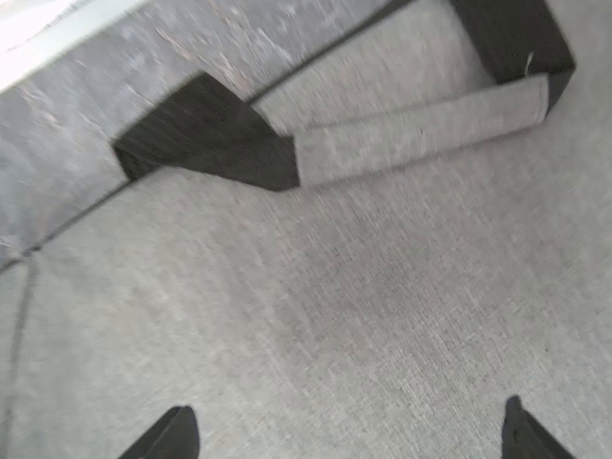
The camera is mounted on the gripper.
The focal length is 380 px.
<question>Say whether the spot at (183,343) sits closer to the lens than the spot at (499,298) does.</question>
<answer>No</answer>
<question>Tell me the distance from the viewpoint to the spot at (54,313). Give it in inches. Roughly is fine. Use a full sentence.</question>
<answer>The spot at (54,313) sits 8 inches from the camera.</answer>
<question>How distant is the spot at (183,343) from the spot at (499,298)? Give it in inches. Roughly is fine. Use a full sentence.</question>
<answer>A straight line from the spot at (499,298) to the spot at (183,343) would be 5 inches long.</answer>
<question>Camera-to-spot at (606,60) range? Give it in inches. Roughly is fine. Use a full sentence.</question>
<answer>From where the picture was taken, the spot at (606,60) is about 6 inches away.</answer>
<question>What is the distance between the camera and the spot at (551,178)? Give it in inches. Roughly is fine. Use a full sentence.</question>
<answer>The estimated depth of the spot at (551,178) from the camera is 6 inches.</answer>
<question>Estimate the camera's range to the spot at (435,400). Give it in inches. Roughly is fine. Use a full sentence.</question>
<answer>Along the camera's viewing axis, the spot at (435,400) is 6 inches out.</answer>
